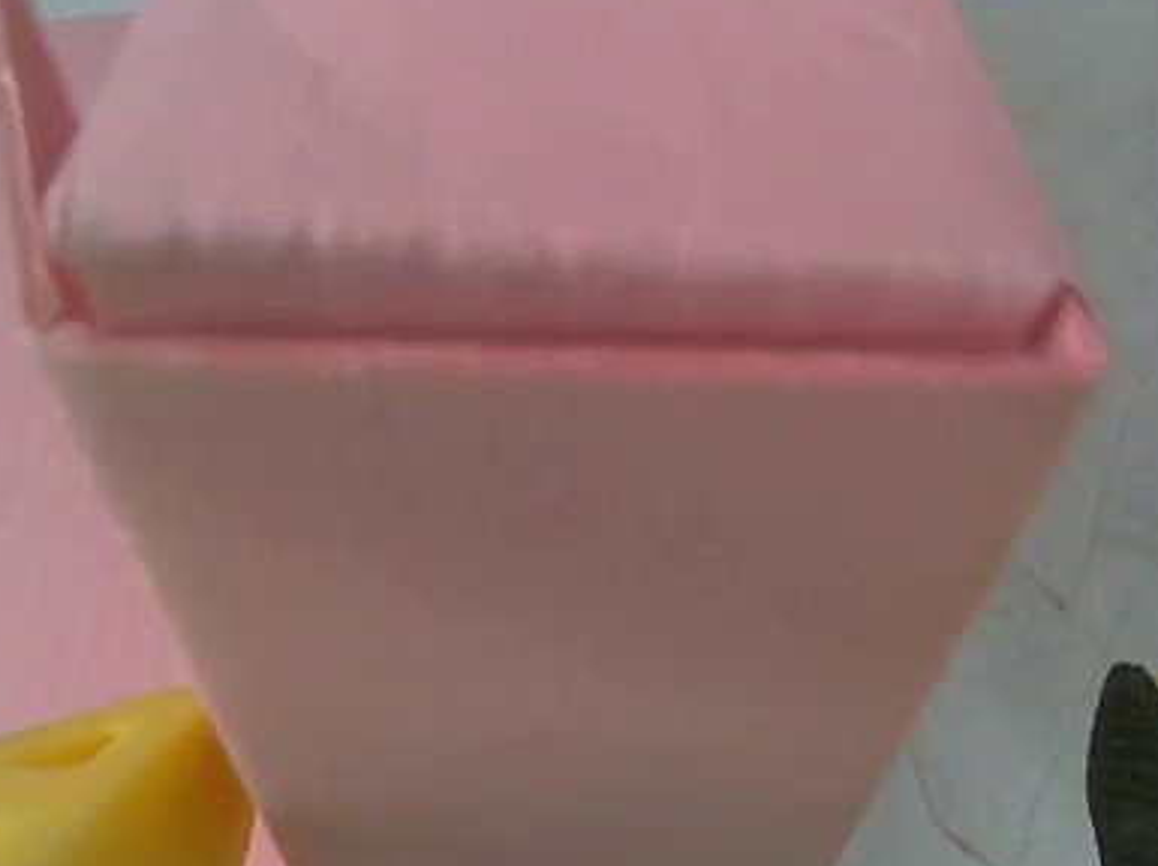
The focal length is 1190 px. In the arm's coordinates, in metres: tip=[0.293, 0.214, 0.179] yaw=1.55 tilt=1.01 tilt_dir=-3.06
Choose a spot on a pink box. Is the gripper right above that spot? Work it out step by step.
Pink box: at (569, 341)
Spot straight below the gripper: (678, 747)
Gap right in the image ≈ 0.005 m, after correcting for the viewing angle (in raw pixels, the point is left of the landing spot)
Gap up in the image ≈ 0.007 m
Image right, in the arm's axes = (cos(yaw), sin(yaw)) = (cos(1.55), sin(1.55)) = (0.021, 1.000)
Image up, in the arm's axes = (-sin(yaw), cos(yaw)) = (-1.000, 0.021)
Move = gap right * image right + gap up * image up = 0.005 * (0.021, 1.000) + 0.007 * (-1.000, 0.021) = (-0.007, 0.005) m
Target = tip + move = (0.293, 0.214) + (-0.007, 0.005) = (0.286, 0.219) m
Length of the move = sqrt((-0.007)^2 + 0.005^2) = 0.009 m
Lined up (within 0.02 m)? 0.009 < 0.02, so yes
